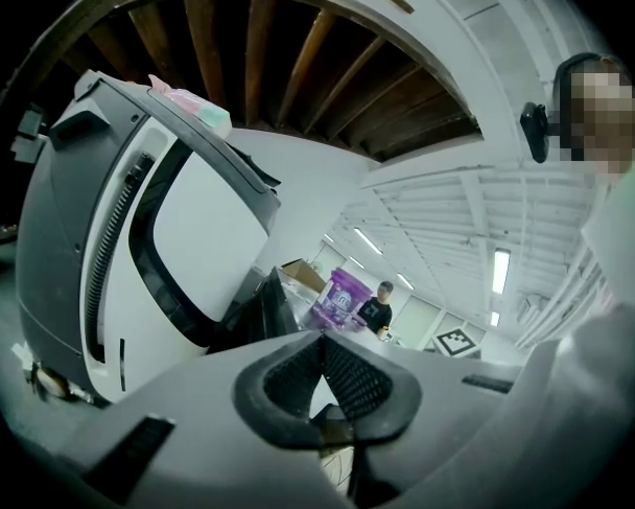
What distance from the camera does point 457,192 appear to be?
1.43m

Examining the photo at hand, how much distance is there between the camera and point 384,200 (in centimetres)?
256.9

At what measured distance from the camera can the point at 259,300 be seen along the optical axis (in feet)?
1.94

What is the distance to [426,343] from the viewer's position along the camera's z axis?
4.12 m

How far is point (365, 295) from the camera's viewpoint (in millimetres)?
491

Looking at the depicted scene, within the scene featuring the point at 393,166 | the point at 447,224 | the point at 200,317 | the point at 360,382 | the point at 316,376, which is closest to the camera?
the point at 360,382

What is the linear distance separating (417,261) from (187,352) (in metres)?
4.39

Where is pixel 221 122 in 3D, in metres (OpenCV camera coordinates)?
(-0.249, -0.341, 0.299)

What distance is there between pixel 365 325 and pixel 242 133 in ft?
5.98

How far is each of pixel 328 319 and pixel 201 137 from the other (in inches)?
22.17

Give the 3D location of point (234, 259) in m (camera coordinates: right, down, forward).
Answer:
(-0.189, 0.012, 0.335)

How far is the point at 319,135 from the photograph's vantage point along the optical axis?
139.2 centimetres

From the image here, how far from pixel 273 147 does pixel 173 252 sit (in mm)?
1484

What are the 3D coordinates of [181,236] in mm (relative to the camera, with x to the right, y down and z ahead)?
(-249, -32, 236)

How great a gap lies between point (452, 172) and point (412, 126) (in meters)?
0.56

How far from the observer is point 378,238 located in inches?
158.73

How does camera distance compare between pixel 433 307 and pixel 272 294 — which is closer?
pixel 272 294

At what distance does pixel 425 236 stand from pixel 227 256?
3.22 m

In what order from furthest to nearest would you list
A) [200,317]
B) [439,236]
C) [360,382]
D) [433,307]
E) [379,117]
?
1. [433,307]
2. [439,236]
3. [379,117]
4. [200,317]
5. [360,382]

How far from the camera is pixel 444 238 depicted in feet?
7.39

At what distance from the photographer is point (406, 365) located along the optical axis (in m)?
0.06

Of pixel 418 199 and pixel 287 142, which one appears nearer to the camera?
pixel 287 142

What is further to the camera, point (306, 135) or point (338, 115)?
point (306, 135)
